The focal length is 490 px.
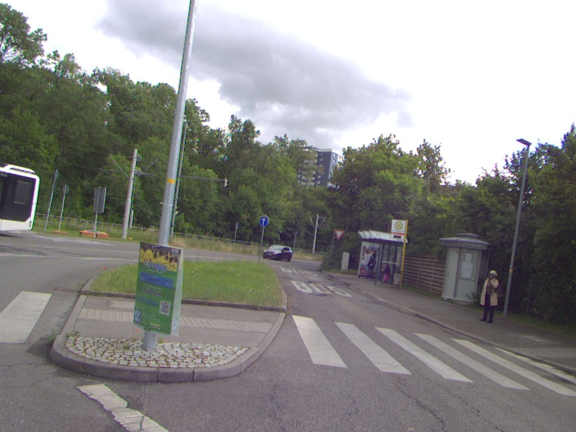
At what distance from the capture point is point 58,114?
64134 mm

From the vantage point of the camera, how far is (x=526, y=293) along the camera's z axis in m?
19.0

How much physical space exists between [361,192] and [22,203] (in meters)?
26.5

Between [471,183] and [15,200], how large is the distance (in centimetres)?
2126

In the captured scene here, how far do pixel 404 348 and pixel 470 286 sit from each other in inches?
425

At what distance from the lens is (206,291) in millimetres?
11755

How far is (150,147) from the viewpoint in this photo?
6842 centimetres

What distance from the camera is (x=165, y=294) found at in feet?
18.9

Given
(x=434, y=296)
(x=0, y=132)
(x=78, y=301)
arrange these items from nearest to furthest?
(x=78, y=301) → (x=434, y=296) → (x=0, y=132)

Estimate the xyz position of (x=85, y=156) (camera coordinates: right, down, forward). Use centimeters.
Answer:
(-3024, -844, 7850)

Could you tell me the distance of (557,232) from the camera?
1471cm

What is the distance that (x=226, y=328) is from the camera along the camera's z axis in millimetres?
8380

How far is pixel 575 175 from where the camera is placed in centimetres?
1393

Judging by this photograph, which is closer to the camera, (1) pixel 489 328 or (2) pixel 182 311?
(2) pixel 182 311

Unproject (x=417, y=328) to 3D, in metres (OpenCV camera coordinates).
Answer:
(3.40, 2.82, 12.29)

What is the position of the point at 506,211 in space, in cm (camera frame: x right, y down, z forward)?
(896, -20, 1917)

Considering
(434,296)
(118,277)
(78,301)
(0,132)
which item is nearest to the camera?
(78,301)

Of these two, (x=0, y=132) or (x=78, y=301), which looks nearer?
(x=78, y=301)

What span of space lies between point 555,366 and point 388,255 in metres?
18.6

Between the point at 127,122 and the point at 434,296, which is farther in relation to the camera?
the point at 127,122

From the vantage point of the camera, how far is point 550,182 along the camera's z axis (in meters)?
16.0

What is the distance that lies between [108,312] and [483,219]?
1805cm

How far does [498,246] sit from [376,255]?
1139 centimetres
